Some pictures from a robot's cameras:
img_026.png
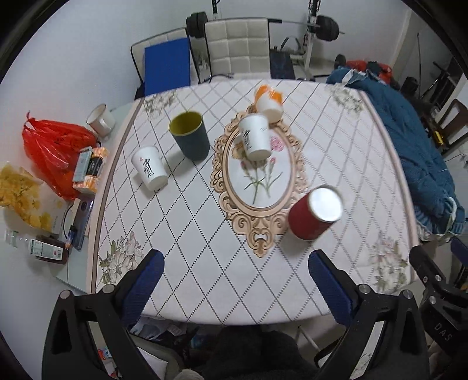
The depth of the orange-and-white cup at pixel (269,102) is 14.6 inches.
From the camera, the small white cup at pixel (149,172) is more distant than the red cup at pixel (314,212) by 4.1 inches.
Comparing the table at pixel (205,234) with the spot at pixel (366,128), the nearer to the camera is the table at pixel (205,234).
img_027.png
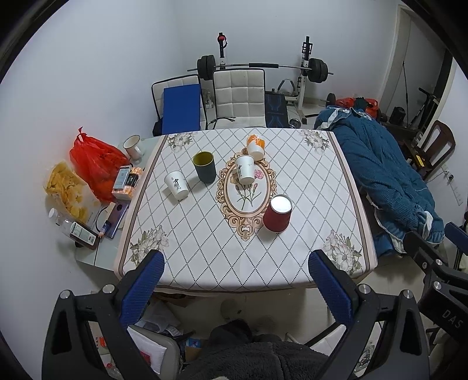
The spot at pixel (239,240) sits 20.5 inches from the camera.
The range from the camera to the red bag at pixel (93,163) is 21.0 inches.
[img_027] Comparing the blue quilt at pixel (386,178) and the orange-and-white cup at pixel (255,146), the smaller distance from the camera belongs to the orange-and-white cup.
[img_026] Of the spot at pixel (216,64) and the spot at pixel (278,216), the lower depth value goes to the spot at pixel (278,216).
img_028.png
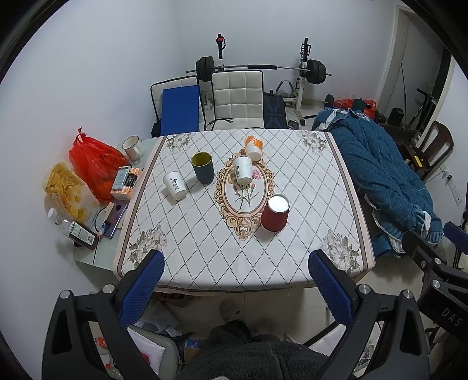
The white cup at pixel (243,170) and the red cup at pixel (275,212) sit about 8.2 inches from each other.
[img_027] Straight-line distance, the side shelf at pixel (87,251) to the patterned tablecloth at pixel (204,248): 19.5 inches.
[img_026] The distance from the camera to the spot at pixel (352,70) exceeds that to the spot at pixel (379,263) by 29.3 inches.
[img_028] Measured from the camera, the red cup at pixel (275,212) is 17.9 inches away.
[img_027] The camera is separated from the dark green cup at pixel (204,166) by 21.8 inches.
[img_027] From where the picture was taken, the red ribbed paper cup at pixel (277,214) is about 17.9 inches away.
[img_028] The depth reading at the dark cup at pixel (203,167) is 22.1 inches.
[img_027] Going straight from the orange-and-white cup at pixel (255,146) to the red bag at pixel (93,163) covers 25.3 inches.
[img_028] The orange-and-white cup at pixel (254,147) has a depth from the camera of 25.4 inches.
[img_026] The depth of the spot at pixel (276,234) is 13.0 inches.
